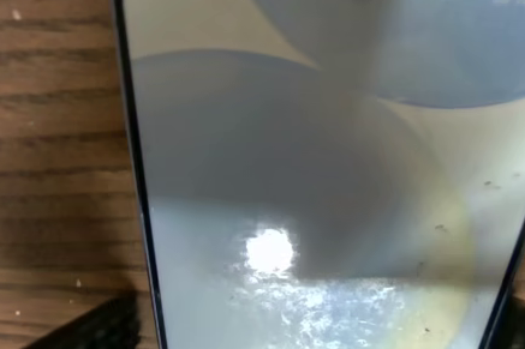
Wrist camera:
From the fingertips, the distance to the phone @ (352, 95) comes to 58 millimeters.
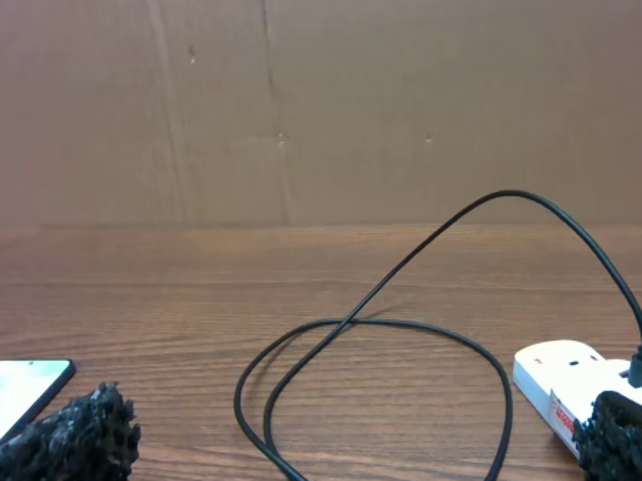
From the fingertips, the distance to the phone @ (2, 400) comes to 385 millimeters.
